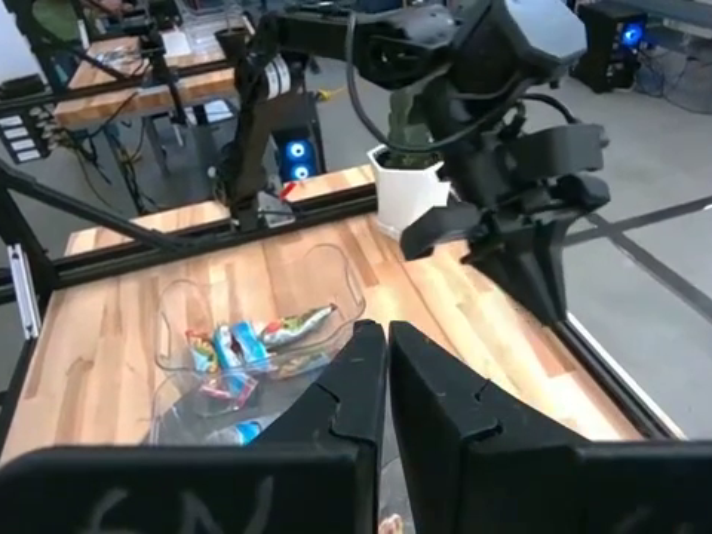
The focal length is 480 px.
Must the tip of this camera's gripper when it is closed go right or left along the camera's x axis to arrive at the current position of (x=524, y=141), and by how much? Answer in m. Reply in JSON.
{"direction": "right", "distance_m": 0.110}

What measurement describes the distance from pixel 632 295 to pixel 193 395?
1.757 meters

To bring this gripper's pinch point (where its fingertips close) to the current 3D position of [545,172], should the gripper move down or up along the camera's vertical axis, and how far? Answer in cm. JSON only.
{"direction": "up", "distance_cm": 8.2}

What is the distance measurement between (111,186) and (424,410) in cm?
213.5

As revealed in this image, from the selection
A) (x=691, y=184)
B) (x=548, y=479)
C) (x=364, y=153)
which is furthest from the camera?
(x=364, y=153)

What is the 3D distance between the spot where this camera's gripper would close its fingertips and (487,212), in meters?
0.257

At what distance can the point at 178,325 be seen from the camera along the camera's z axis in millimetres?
740

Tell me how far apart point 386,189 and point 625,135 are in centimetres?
259.9

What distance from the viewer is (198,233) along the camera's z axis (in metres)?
0.897

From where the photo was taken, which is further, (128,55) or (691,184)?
(691,184)

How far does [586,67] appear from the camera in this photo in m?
3.359

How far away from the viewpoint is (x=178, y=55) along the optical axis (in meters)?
1.873

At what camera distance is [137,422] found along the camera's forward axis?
24.00 inches

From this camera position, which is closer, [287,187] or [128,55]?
[287,187]

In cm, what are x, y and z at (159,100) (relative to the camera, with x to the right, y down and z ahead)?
(-67.5, -57.3, 163.7)

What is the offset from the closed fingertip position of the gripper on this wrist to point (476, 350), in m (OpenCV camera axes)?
(0.152, 0.094, 0.539)

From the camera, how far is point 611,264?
1.987m

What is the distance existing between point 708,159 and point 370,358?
10.212 ft

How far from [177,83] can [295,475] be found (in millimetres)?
1854

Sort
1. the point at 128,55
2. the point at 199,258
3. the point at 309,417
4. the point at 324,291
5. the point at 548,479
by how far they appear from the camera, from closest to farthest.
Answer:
1. the point at 548,479
2. the point at 309,417
3. the point at 324,291
4. the point at 199,258
5. the point at 128,55

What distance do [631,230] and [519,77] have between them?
2.133 meters

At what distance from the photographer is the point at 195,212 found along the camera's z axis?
3.248ft

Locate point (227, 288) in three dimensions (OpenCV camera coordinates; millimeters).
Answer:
(-212, 35, 796)

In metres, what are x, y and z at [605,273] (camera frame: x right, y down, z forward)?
(1.004, 0.026, 1.951)

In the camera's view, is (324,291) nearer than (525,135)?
No

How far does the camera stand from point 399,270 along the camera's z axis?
78.8 cm

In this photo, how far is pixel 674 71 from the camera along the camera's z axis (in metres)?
3.123
